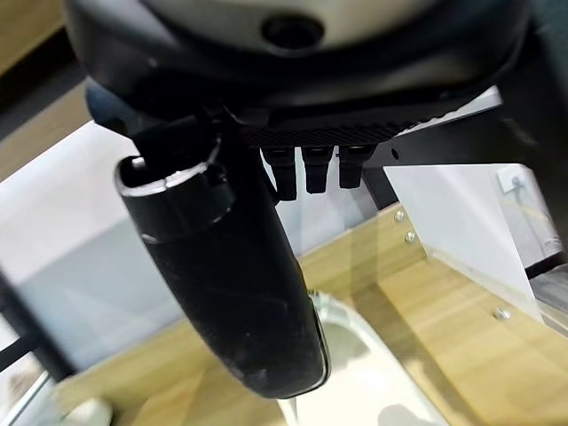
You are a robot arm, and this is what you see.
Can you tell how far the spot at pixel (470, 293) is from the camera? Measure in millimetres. 279 mm
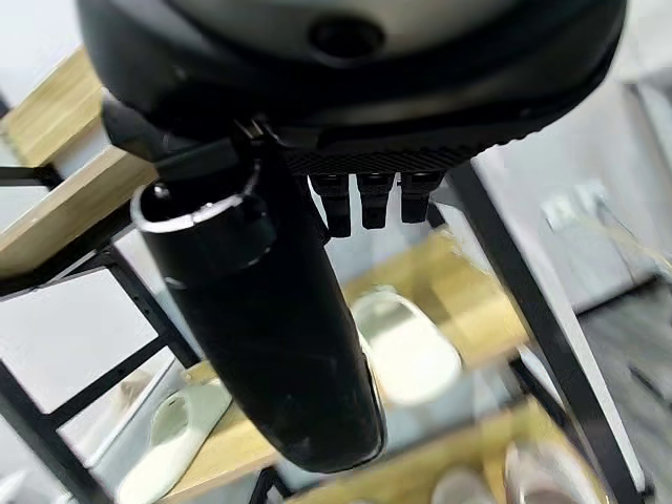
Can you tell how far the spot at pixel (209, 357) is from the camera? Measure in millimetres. 66 mm
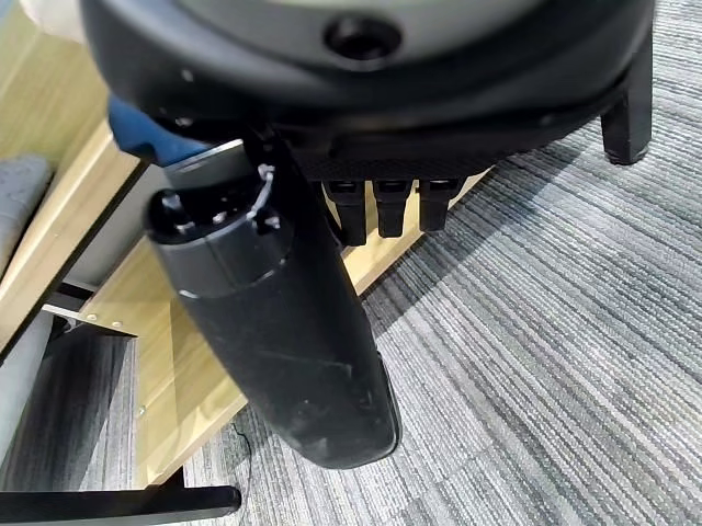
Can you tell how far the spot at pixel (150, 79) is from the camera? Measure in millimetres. 47 mm
